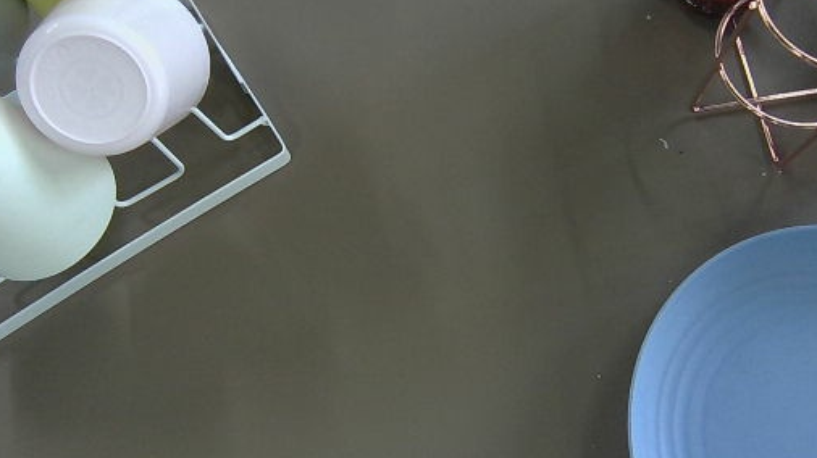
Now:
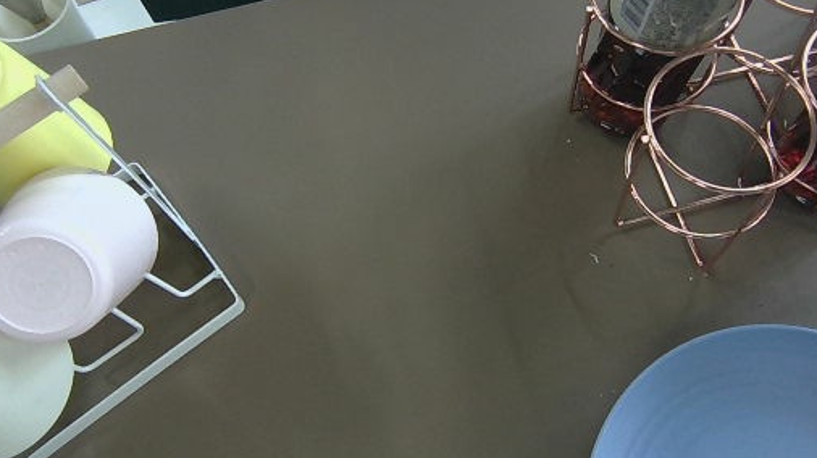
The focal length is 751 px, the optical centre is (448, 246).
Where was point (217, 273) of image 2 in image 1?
[264, 119]
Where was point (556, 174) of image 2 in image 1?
[631, 51]
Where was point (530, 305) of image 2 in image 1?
[590, 185]
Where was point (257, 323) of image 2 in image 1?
[302, 176]
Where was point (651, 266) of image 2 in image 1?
[723, 158]
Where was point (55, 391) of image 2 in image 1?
[97, 213]
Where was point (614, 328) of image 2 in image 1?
[676, 217]
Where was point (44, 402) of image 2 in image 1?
[84, 224]
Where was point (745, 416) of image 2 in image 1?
[803, 320]
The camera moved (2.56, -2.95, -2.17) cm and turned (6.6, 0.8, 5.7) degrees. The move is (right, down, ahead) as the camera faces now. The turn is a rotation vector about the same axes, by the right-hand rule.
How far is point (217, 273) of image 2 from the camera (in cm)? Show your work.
In image 1: (264, 119)
Lens distortion: small
Without the rotation = (264, 119) rotated by (-6.6, -0.8, -5.7) degrees = (248, 225)
Parallax in y = 225 - 273 = -48 px
Pixels from centre = 225 - 246 = -21 px
Depth = (focal length × move down - pixels from centre × move ahead) / parallax = (751 × (-2.95) - (-21) × (-2.17)) / (-48) = (-2215.45 - 45.57) / (-48) = -2261.02 / (-48) = 47.1 cm
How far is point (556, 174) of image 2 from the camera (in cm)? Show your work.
In image 1: (631, 51)
Lens distortion: small
Without the rotation = (631, 51) rotated by (-6.6, -0.8, -5.7) degrees = (600, 125)
Parallax in y = 125 - 174 = -49 px
Pixels from centre = 125 - 246 = -121 px
Depth = (focal length × move down - pixels from centre × move ahead) / parallax = (751 × (-2.95) - (-121) × (-2.17)) / (-49) = (-2215.45 - 262.57) / (-49) = -2478.02 / (-49) = 50.6 cm
